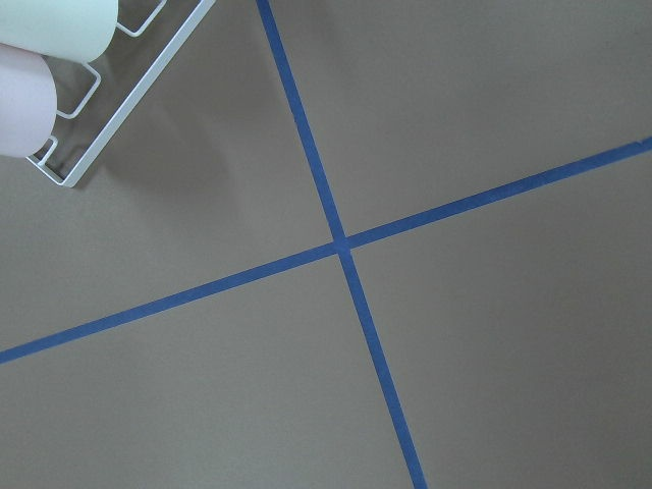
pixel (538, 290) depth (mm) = 360
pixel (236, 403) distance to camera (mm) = 389
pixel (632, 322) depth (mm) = 351
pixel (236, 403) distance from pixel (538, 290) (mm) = 255
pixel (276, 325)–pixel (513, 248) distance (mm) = 195
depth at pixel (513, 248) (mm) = 362
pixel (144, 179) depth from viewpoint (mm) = 398
